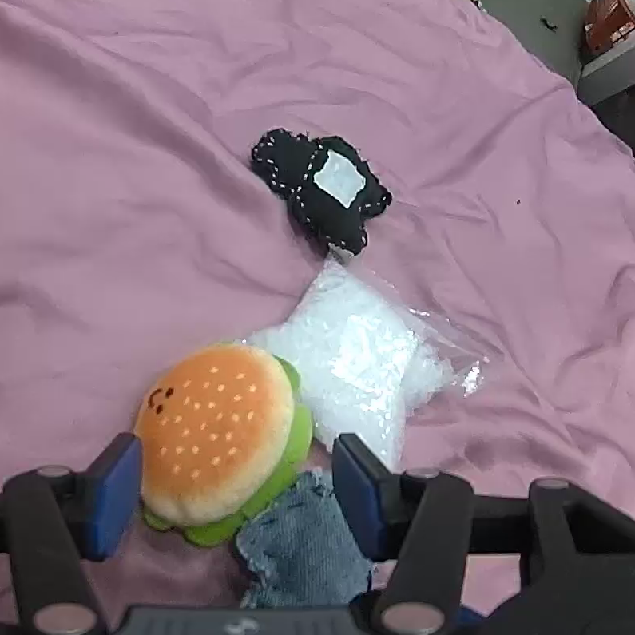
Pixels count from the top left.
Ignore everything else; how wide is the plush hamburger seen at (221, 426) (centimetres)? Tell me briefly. I'd estimate 6.1 cm.
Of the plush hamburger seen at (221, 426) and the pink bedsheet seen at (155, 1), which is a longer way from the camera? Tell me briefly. The pink bedsheet sits farther back.
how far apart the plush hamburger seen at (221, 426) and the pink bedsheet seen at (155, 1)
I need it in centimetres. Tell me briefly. Around 24.2 cm, point to point.
